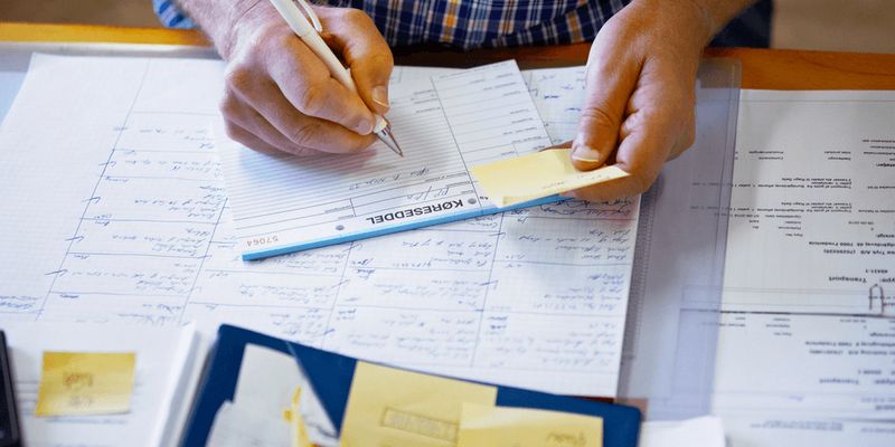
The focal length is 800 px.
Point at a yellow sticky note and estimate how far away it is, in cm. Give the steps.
Pixel: (537, 177)
Opposite edges: (479, 182), (627, 172)
Span in the image = √((627 - 479)² + (182 - 172)²) = 148 px
True span ≈ 7.4 cm
Depth = focal length × true span / span in the image = 800 × 7.4 / 148 = 40.0 cm
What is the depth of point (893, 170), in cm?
42.8
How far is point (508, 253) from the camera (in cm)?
40.5
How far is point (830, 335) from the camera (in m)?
0.373
